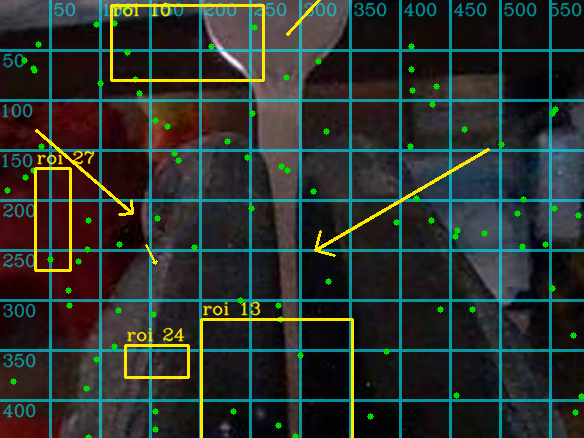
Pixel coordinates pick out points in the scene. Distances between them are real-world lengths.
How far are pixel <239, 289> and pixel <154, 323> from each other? Close to 0.8 cm.
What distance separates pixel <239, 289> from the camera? 6.7 cm, roughly.
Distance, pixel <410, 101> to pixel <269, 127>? Close to 102.1 cm.
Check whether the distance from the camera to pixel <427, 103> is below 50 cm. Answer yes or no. No.
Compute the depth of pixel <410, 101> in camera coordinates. Around 110.4 cm.
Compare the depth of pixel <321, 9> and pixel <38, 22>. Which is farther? Pixel <38, 22>, it's more distant.
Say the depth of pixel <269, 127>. 10.7 cm.
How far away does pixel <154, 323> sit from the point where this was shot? Around 6.3 cm.
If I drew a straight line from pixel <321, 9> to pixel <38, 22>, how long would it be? I get 53.2 cm.
